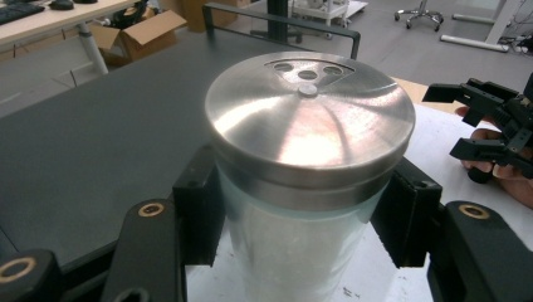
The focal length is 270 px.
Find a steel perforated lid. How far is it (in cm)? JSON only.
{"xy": [312, 116], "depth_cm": 5.1}
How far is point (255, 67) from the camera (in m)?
0.065
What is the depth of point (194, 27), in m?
2.573
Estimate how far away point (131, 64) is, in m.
0.299
